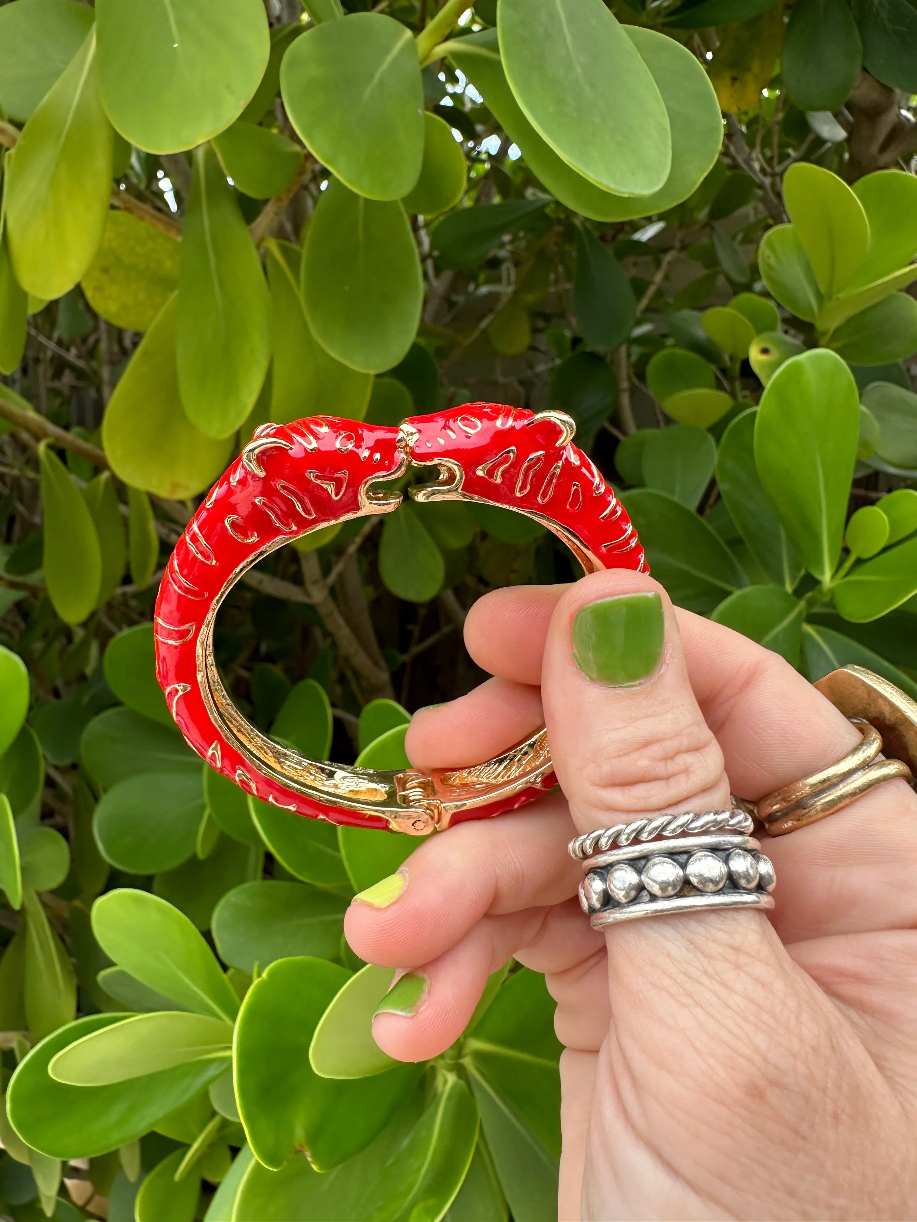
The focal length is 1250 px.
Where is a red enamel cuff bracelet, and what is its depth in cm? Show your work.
Position in the image: (341, 491)
Edge pixels: (209, 762), (525, 411)
Size in the image = √((525 - 209)² + (762 - 411)²) = 472 px
Physical size ≈ 6.9 cm
Distance = focal length × physical size / size in the image = 1250 × 6.9 / 472 = 18.3 cm
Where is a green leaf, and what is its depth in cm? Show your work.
Position in the image: (219, 306)
Edge pixels: (212, 149), (224, 435)
Size in the image = √((224 - 212)² + (435 - 149)²) = 286 px
Physical size ≈ 4.9 cm
Distance = focal length × physical size / size in the image = 1250 × 4.9 / 286 = 21.4 cm
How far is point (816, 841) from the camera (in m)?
0.202
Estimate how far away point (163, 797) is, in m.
0.254
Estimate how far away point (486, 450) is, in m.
0.174
